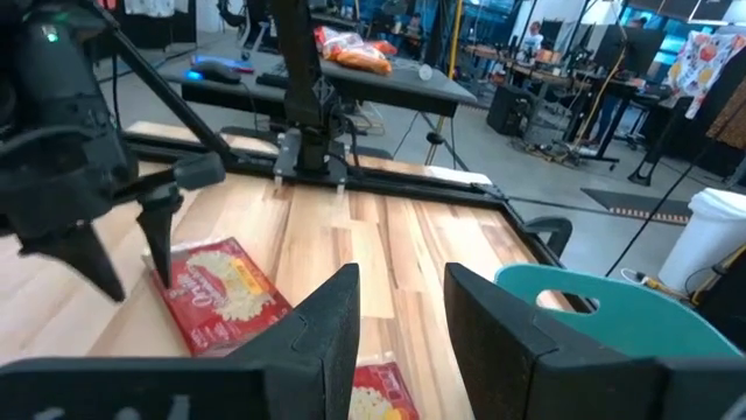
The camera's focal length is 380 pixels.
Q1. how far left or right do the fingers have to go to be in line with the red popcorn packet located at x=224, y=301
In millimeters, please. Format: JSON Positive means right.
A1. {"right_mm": -154}

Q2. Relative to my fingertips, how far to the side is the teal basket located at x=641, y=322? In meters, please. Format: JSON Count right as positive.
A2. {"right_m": 0.237}

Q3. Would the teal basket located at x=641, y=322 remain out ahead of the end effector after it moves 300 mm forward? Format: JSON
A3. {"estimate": false}

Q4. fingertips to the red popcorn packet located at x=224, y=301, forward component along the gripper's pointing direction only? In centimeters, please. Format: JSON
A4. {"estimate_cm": 21.7}

